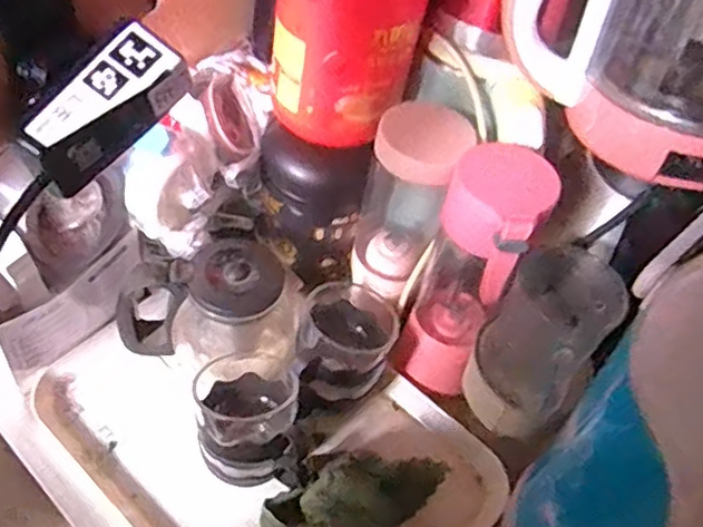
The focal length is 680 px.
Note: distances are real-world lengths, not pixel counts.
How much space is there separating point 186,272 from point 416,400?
0.757ft

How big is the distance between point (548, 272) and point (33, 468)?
1.511 feet

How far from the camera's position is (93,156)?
253mm

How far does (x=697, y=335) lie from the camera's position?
30.9cm

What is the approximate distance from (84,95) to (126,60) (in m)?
0.022

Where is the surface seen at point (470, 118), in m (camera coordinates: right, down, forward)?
(0.089, -0.109, 0.524)

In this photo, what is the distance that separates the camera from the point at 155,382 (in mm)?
571

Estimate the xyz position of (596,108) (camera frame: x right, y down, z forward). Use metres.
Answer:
(0.167, -0.106, 0.483)

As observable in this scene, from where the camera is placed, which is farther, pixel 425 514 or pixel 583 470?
pixel 425 514

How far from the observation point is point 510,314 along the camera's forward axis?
519 millimetres

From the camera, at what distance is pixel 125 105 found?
25.2 centimetres

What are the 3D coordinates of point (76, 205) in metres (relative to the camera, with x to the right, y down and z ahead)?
(-0.204, -0.043, 0.491)

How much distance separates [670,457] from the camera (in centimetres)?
29.7

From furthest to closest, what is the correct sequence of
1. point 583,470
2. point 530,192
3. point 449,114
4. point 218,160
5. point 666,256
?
point 218,160
point 449,114
point 530,192
point 583,470
point 666,256

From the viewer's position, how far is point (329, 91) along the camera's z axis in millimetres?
511

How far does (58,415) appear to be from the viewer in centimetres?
54.1

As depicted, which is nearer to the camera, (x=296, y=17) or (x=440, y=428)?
(x=296, y=17)

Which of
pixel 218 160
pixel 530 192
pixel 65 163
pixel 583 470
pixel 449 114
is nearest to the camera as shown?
pixel 65 163

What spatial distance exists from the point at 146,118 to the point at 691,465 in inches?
10.33

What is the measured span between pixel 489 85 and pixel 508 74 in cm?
1.5

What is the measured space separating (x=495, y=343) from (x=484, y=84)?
0.642 ft

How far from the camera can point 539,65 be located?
480 millimetres
